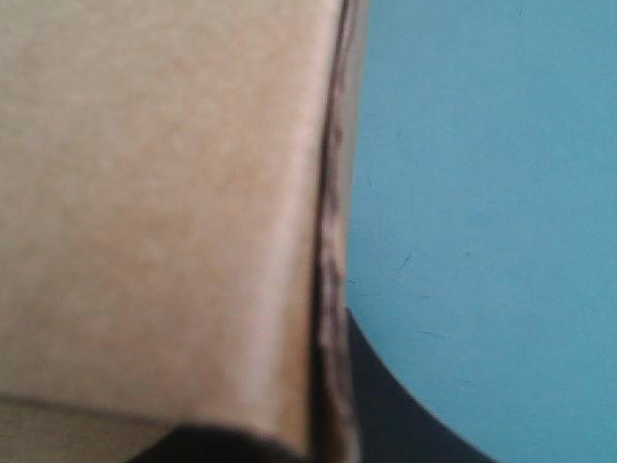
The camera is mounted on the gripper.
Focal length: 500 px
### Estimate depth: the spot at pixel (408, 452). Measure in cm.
7 cm from the camera.

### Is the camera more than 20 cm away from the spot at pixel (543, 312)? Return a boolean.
true

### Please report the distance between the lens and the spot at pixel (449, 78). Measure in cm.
33 cm.

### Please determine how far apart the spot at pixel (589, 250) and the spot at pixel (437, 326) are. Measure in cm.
Estimated: 10 cm.

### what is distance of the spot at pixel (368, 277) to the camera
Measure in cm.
31 cm, roughly.

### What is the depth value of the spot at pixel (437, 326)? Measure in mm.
307 mm or so.

